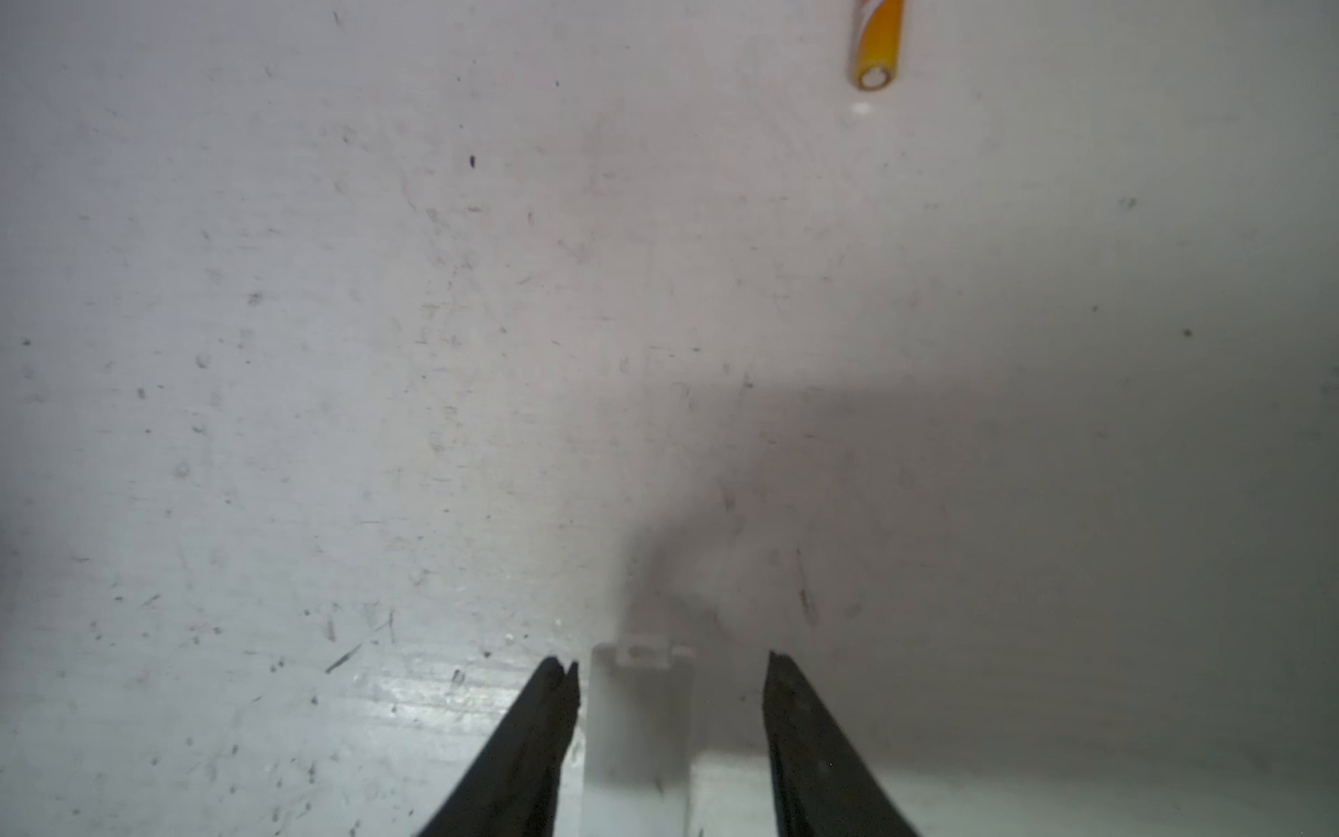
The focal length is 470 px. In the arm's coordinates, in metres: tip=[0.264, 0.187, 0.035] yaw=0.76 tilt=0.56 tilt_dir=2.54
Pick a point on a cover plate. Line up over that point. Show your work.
Cover plate: at (637, 724)
Spot straight below the gripper: (674, 635)
Offset right in the picture: about -0.010 m
Offset up in the picture: about -0.021 m
Picture right, in the arm's axes = (cos(yaw), sin(yaw)) = (cos(0.76), sin(0.76)) = (0.725, 0.689)
Picture up, in the arm's axes = (-sin(yaw), cos(yaw)) = (-0.689, 0.725)
Move = offset right * picture right + offset up * picture up = -0.010 * (0.725, 0.689) + (-0.021) * (-0.689, 0.725) = (0.007, -0.022) m
New position = tip + move = (0.264, 0.187) + (0.007, -0.022) = (0.271, 0.165) m
Distance to move = sqrt(0.007^2 + (-0.022)^2) = 0.023 m
Lined up before moving (within 0.02 m)? 0.023 >= 0.02, so no
